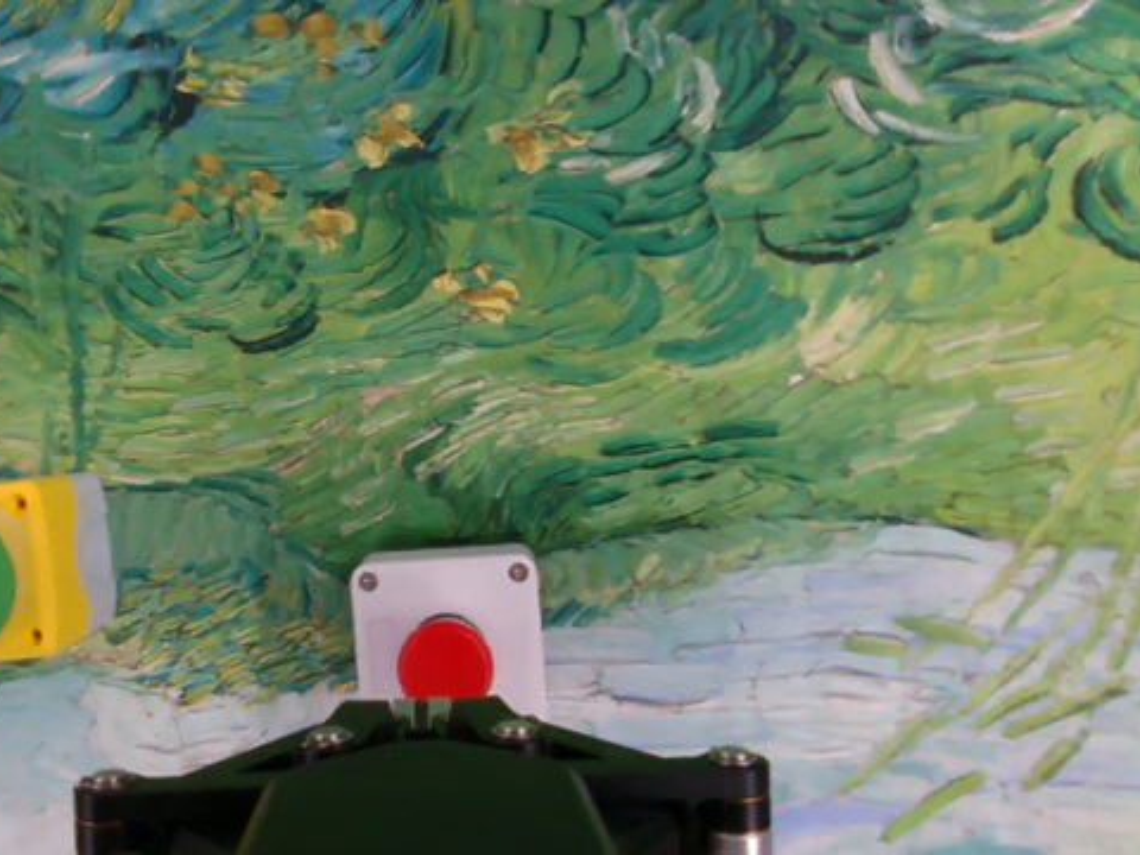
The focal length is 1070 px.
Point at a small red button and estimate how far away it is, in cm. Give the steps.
Position in the image: (445, 654)
Endpoints: (400, 657), (490, 657)
Span in the image = 490 - 400 = 90 px
Physical span ≈ 3.2 cm
Depth = focal length * physical span / span in the image = 1070 * 3.2 / 90 = 38.0 cm
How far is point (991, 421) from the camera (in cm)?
46.0
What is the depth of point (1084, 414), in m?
0.457
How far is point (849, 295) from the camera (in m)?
0.463
